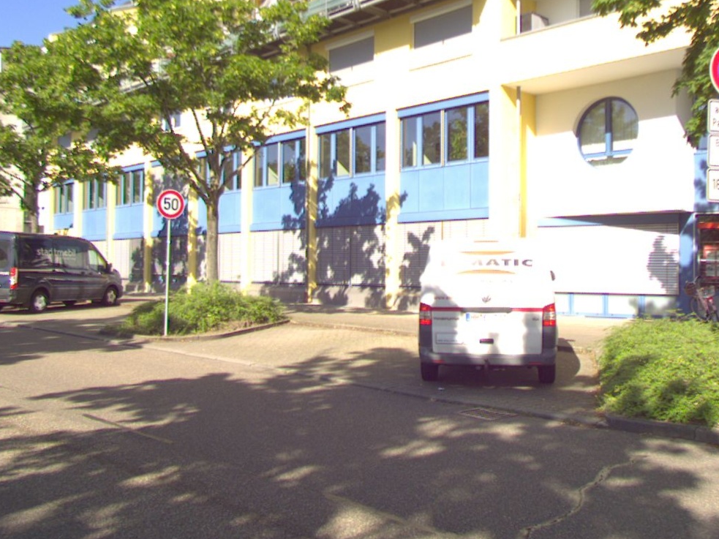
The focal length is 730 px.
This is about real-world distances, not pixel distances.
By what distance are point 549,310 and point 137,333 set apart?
980 cm

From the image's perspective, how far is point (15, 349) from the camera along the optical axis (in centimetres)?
1372

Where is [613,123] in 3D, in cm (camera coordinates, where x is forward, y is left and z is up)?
(1965, -694, 388)

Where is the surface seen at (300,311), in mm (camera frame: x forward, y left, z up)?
(21971, 1736, -1203)

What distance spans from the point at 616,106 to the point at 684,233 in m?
3.79

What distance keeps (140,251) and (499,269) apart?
2879 cm

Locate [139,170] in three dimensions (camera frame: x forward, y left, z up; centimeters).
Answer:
(3540, 1063, 468)

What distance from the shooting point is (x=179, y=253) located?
107ft

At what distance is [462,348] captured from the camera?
9300 millimetres

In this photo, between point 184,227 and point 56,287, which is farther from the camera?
point 184,227

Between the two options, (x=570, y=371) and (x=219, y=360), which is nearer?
(x=570, y=371)

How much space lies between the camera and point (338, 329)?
56.8 ft

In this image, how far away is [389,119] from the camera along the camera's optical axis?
22.8 m

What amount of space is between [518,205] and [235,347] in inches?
379

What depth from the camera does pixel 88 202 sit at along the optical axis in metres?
39.7

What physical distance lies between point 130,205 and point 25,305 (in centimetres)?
1161

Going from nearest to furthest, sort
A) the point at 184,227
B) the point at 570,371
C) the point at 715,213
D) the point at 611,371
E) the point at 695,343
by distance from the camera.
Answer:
the point at 695,343
the point at 611,371
the point at 570,371
the point at 715,213
the point at 184,227

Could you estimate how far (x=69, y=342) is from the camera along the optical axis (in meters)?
15.1

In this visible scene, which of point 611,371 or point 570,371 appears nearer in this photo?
point 611,371

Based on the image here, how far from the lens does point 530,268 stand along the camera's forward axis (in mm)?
9206

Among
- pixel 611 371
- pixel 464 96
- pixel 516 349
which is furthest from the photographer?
pixel 464 96

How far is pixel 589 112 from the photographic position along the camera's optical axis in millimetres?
20268

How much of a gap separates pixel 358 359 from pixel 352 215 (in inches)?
496
